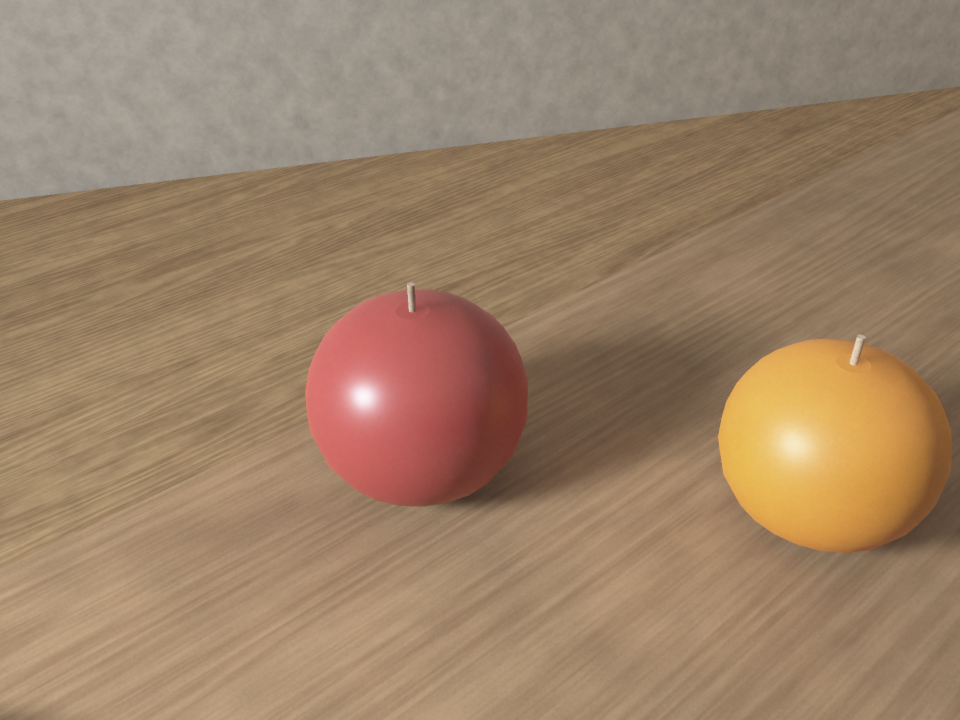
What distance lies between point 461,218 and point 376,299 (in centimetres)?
208.3

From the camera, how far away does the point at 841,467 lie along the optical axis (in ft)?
0.863

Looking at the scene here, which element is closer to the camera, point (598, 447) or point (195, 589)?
point (195, 589)

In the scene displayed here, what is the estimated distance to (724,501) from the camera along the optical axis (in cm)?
32.3

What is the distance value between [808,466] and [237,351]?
1.704 metres

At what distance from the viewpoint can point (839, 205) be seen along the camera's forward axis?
0.526 m

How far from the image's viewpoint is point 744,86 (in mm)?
2947

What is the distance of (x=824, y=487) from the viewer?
0.873 ft

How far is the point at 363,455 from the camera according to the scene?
284 mm

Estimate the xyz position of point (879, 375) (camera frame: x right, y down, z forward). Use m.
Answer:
(0.126, 0.005, 0.274)

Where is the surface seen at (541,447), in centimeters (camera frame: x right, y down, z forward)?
(2.5, 3.5, 34.9)

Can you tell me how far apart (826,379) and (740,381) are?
3.3 cm

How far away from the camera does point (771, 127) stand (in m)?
2.883

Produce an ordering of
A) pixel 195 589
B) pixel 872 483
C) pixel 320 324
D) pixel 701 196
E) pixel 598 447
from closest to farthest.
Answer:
pixel 872 483
pixel 195 589
pixel 598 447
pixel 320 324
pixel 701 196

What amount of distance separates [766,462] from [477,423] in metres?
0.093

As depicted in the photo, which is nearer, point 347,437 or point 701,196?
point 347,437

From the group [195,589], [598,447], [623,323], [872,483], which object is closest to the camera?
[872,483]

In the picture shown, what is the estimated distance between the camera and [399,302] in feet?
0.985

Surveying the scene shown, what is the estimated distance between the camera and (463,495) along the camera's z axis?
12.00 inches

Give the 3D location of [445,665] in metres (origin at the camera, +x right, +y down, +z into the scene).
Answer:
(-0.011, 0.094, 0.267)

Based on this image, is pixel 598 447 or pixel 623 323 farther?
pixel 623 323

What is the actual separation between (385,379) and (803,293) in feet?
0.847

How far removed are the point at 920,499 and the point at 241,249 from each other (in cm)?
212.2
